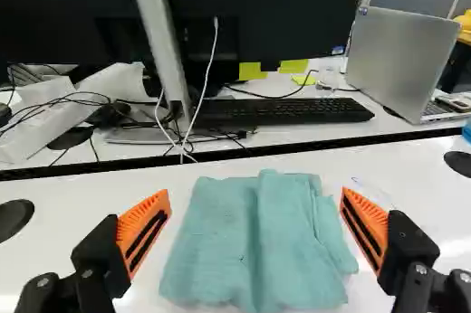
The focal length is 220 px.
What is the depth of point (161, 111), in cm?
52.3
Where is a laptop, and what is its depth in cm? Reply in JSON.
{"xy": [400, 57], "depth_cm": 52.5}
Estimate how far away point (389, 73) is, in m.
0.567
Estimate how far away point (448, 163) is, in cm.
42.9
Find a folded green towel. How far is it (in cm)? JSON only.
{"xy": [255, 247], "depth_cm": 27.3}
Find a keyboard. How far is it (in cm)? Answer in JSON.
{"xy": [283, 111], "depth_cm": 52.6}
